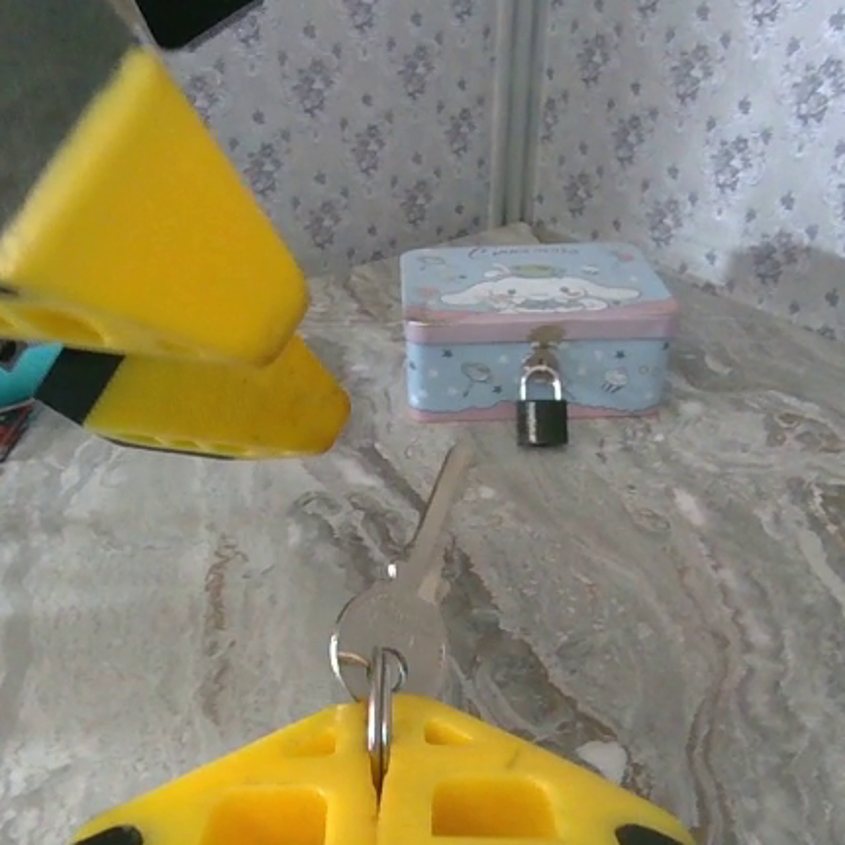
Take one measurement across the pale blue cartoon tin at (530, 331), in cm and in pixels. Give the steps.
Physical size ≈ 16.3 cm
Endpoints: (406, 335), (672, 327)
Apparent size = √((672 − 406)² + (335 − 327)²) = 266 px
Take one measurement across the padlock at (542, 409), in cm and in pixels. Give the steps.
Physical size ≈ 5.9 cm
Endpoints: (542, 351), (542, 446)
Apparent size = 446 − 351 = 95 px
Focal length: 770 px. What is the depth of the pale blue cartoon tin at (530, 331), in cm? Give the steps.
Depth = focal length × physical size ÷ apparent size = 770 × 16.3 ÷ 266 = 47.2 cm
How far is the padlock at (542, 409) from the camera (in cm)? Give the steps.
Depth = focal length × physical size ÷ apparent size = 770 × 5.9 ÷ 95 = 47.8 cm
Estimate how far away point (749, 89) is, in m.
0.59
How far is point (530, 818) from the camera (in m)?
0.07
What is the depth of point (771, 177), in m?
0.60
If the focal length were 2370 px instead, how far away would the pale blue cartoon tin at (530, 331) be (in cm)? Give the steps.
Depth = focal length × physical size ÷ apparent size = 2370 × 16.3 ÷ 266 = 145.2 cm
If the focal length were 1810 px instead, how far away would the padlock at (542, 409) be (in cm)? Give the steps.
Depth = focal length × physical size ÷ apparent size = 1810 × 5.9 ÷ 95 = 112.4 cm
